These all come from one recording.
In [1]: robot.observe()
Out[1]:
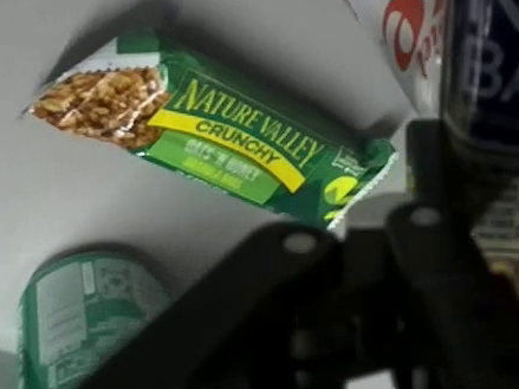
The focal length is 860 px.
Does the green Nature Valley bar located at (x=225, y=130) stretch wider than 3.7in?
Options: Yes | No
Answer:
No
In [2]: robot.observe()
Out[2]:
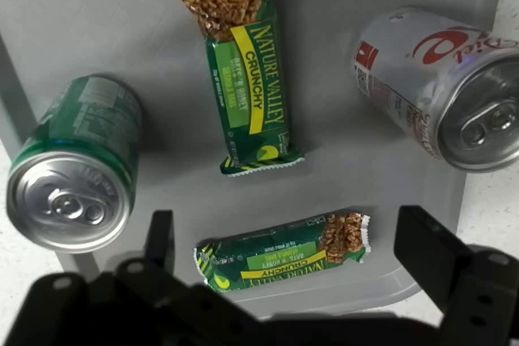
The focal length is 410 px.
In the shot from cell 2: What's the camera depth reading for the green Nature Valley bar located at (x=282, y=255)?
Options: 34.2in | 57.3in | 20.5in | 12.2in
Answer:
12.2in
